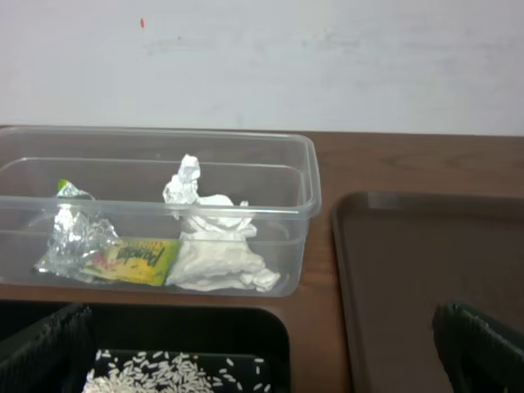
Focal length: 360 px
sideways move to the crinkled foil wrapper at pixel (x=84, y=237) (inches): 5.3 left
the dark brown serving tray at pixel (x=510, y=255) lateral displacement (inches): 9.6 right
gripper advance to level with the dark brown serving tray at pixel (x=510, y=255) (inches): 8.8
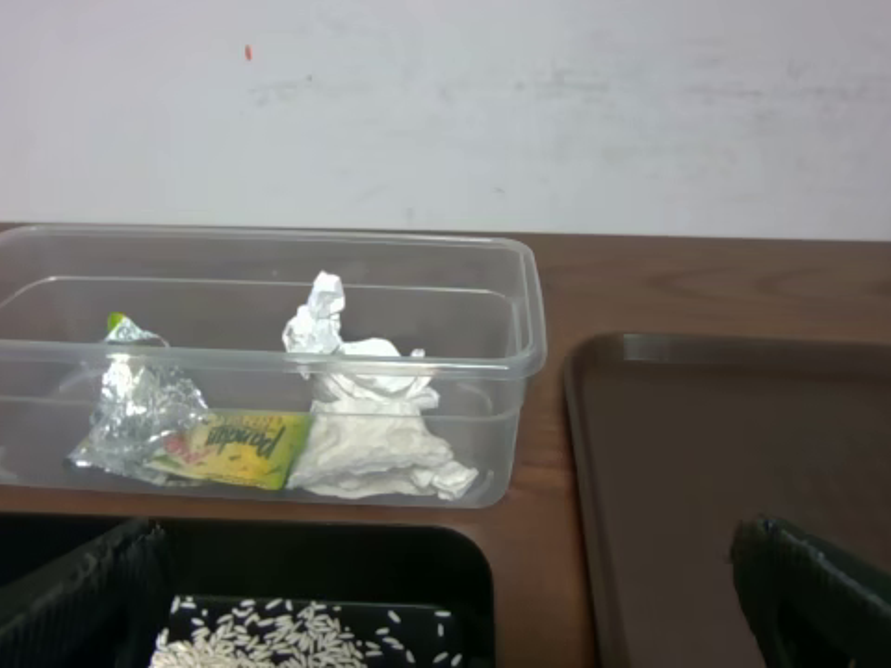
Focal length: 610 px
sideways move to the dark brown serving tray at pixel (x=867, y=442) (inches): 9.7 right
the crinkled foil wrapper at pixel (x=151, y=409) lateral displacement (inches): 5.3 left
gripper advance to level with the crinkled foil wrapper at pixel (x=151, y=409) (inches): 6.3
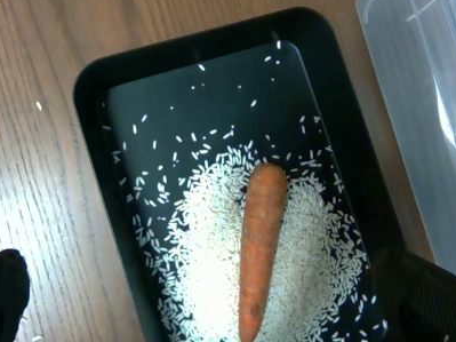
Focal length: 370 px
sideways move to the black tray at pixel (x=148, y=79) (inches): 1.5 left
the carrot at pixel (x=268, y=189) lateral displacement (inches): 1.9 right
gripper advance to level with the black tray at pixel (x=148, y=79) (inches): 7.9
